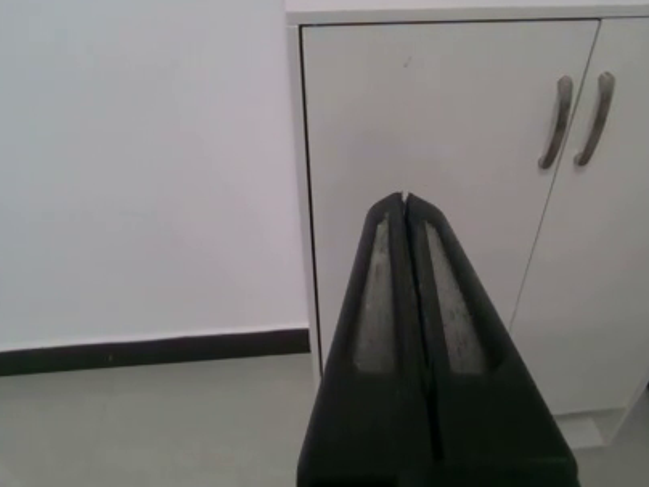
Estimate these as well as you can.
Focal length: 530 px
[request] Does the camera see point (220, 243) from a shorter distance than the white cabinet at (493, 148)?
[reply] No.
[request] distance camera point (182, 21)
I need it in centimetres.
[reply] Approximately 66.5cm.
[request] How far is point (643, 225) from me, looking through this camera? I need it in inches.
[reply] Maybe 22.5in.
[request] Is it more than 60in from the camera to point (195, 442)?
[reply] No.
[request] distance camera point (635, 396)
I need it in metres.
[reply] Close to 0.796m.
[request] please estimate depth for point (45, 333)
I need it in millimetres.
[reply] Roughly 1011mm from the viewpoint.
